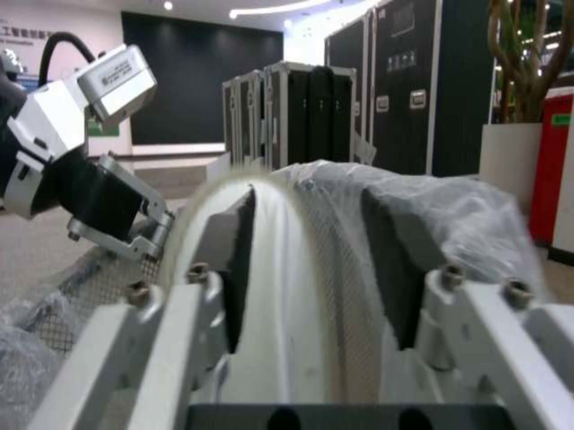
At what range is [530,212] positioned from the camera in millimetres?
1504

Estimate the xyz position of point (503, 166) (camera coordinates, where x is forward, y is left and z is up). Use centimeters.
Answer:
(163.3, -124.2, 20.5)

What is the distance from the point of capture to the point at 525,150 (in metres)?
1.552

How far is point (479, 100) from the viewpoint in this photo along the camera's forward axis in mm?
2464

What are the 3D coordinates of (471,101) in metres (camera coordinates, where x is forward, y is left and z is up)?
(2.417, -1.565, 0.721)

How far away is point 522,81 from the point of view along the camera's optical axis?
1.632 metres

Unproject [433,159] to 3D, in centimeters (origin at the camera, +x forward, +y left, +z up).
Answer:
(234.8, -119.8, 34.2)

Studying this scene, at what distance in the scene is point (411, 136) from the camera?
2429 mm

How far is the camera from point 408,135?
244.8 cm

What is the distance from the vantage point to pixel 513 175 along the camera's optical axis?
63.29 inches

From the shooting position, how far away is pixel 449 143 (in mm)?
2407

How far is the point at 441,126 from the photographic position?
7.657 feet

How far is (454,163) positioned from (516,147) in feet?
3.011
